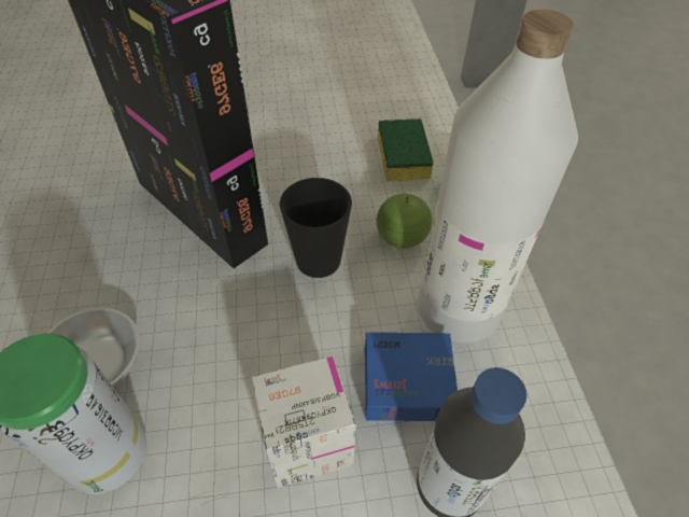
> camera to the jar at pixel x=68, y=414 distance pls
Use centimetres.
35
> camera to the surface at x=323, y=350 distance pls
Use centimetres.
54
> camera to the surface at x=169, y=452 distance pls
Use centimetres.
47
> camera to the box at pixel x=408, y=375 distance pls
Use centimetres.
49
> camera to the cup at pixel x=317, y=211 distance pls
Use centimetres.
59
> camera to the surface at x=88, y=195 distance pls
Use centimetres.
67
